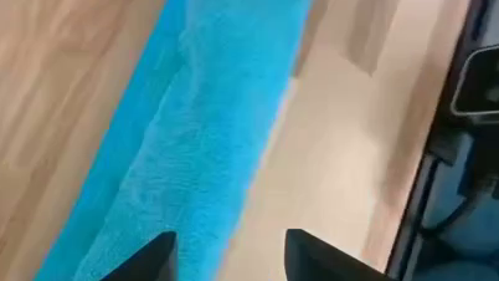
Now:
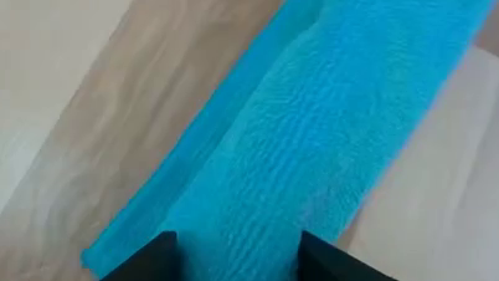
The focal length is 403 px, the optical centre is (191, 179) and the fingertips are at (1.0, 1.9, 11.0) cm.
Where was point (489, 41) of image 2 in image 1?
[295, 69]
